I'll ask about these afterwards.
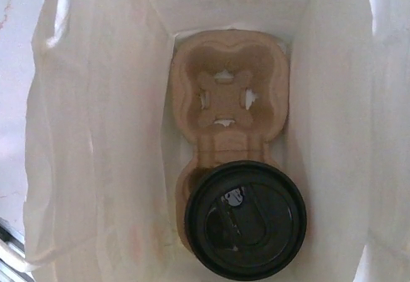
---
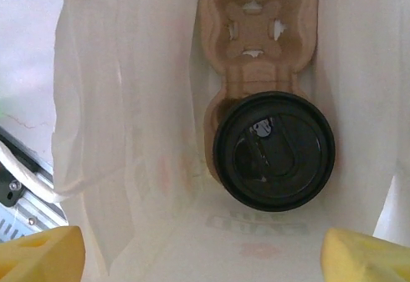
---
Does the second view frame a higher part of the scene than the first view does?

no

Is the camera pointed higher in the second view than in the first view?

no

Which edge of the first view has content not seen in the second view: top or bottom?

top

